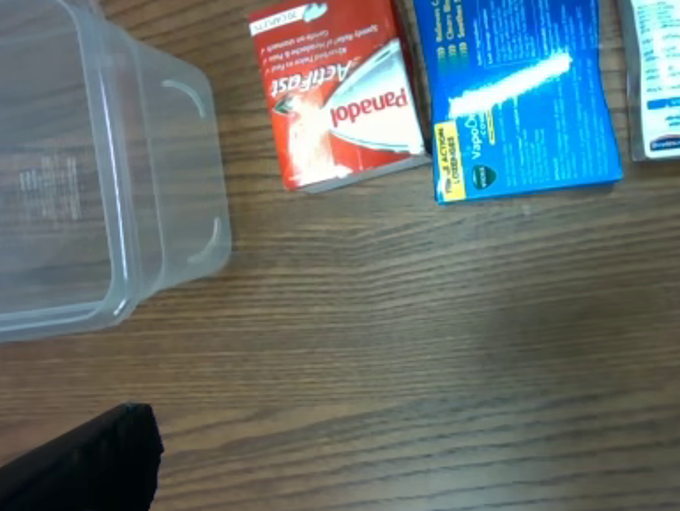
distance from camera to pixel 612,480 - 26.8 cm
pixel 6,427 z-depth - 38.4 cm
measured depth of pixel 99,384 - 35.9 cm
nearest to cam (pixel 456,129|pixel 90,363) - Pixel 456,129
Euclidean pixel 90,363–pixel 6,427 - 7.5 cm
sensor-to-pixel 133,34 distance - 33.1 cm
